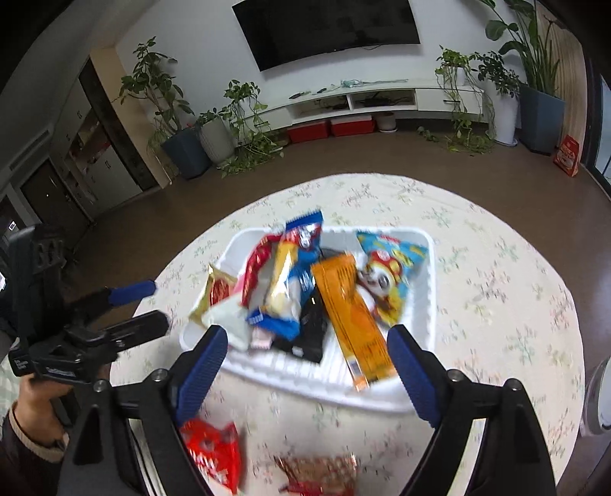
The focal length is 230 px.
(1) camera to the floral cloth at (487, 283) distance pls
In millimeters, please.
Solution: 193 millimeters
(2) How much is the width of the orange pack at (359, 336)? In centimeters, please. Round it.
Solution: 3 centimeters
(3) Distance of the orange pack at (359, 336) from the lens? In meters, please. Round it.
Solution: 0.18 meters
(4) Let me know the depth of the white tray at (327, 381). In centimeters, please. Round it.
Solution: 19 centimeters
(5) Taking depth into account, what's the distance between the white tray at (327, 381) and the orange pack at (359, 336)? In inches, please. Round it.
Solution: 2 inches
